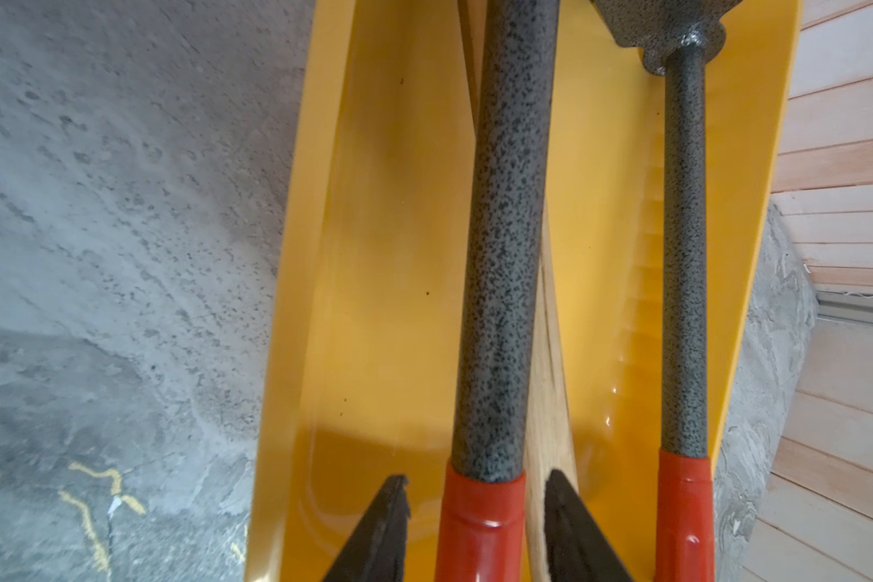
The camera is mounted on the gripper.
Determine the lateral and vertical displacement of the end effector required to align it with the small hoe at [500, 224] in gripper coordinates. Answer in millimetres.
Move the gripper 7 mm right and 54 mm up.

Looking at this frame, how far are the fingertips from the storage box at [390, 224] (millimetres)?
107 mm, roughly.

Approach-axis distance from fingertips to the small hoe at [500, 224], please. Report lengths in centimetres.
Roughly 3.4 cm ahead of the tips.

